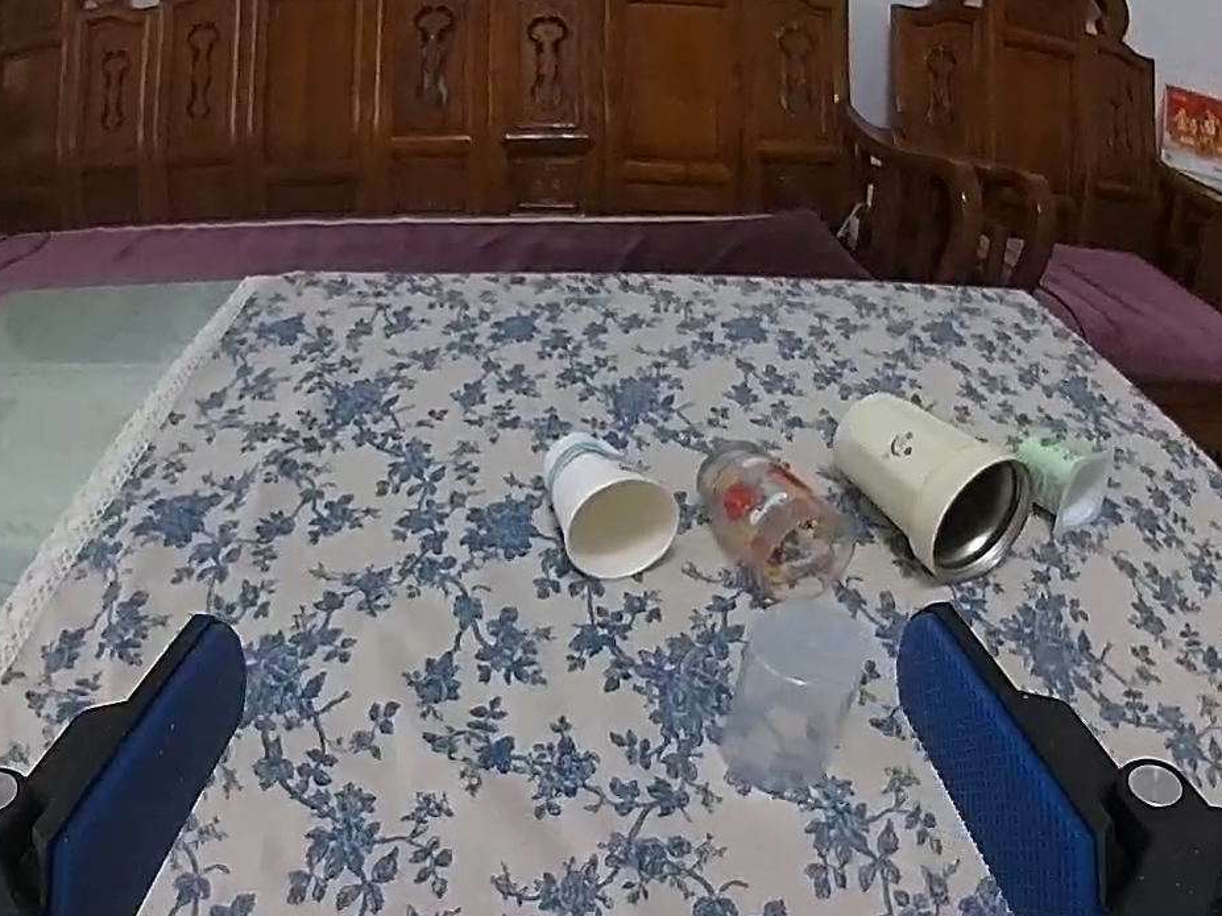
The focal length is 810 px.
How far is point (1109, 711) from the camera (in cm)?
37.4
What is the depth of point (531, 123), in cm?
149.9
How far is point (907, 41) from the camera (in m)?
1.46
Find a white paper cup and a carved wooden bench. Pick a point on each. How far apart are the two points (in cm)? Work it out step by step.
White paper cup: pixel (609, 505), depth ≈ 47.7 cm
Carved wooden bench: pixel (444, 114), depth ≈ 149.1 cm
Gap in the image plane ≈ 65.8 cm
Depth gap = 149.1 - 47.7 = 101.4 cm
Total distance = sqrt(gap in the image plane^2 + depth gap^2) = sqrt(65.8^2 + 101.4^2) = 120.9 cm
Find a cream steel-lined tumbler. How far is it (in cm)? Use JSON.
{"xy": [932, 483], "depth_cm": 46.4}
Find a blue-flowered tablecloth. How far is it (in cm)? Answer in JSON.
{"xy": [444, 759], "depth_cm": 36.4}
